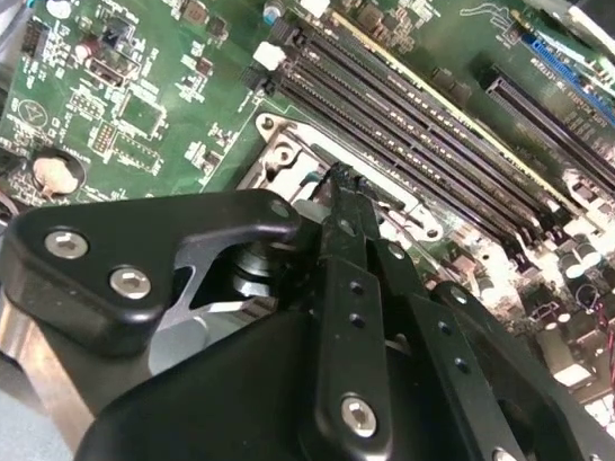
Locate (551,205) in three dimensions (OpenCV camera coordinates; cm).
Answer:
(11.0, -1.1, 19.9)

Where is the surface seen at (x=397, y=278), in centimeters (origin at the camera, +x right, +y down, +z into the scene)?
(2.2, 1.2, 11.0)

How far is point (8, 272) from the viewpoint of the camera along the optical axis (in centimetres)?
6.8

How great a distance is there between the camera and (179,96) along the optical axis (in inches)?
7.20

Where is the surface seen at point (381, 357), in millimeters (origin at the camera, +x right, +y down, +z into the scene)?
(13, 22, 76)

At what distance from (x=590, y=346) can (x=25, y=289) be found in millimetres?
257

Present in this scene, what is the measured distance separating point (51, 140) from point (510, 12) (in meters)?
0.195

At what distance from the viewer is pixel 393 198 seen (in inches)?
8.03

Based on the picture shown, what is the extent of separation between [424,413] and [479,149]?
5.42 inches

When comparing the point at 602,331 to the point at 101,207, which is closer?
the point at 101,207

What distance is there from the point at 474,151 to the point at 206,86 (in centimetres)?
11.4

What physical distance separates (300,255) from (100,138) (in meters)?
0.132

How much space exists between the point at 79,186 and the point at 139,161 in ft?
0.114

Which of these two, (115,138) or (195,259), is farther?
(115,138)

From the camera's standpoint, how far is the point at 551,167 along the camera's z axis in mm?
189

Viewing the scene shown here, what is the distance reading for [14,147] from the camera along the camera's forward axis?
0.667 ft

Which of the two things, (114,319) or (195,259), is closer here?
(114,319)

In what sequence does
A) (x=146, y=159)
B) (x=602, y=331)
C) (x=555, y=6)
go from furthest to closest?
(x=602, y=331), (x=146, y=159), (x=555, y=6)

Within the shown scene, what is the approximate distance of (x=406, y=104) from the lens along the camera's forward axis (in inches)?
6.83

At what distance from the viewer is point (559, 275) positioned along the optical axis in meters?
0.226

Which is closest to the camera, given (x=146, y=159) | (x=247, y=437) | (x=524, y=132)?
(x=247, y=437)

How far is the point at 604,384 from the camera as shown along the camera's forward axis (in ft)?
0.736

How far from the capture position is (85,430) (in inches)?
2.46
